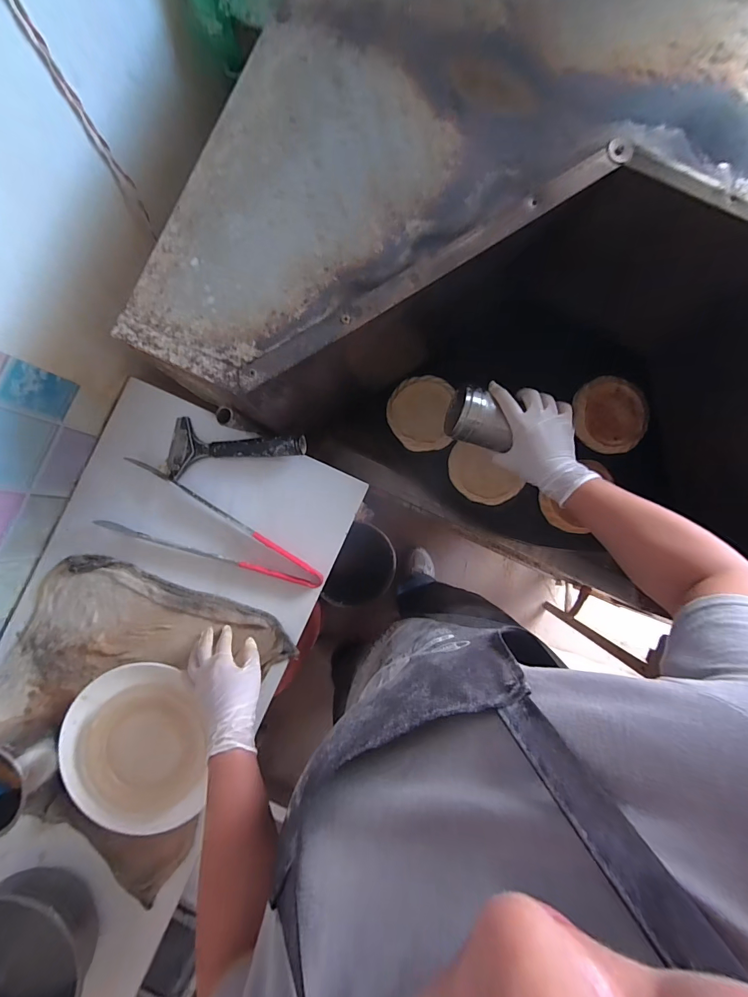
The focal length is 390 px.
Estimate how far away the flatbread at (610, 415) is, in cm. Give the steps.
Edge pixels: (609, 376), (609, 455)
Actual size ≈ 13.9 cm
Size in pixels = 455 - 376 = 79 px
Distance = focal length * actual size / size in pixels = 390 * 13.9 / 79 = 68.6 cm
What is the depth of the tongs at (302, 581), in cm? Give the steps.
Edge pixels: (95, 521), (322, 584)
Actual size ≈ 33.9 cm
Size in pixels = sqrt((322 - 95)^2 + (584 - 521)^2) = 236 px
Distance = focal length * actual size / size in pixels = 390 * 33.9 / 236 = 56.0 cm
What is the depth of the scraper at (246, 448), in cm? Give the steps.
Edge pixels: (173, 431), (305, 454)
Actual size ≈ 19.2 cm
Size in pixels = sqrt((305 - 173)^2 + (454 - 431)^2) = 134 px
Distance = focal length * actual size / size in pixels = 390 * 19.2 / 134 = 55.9 cm
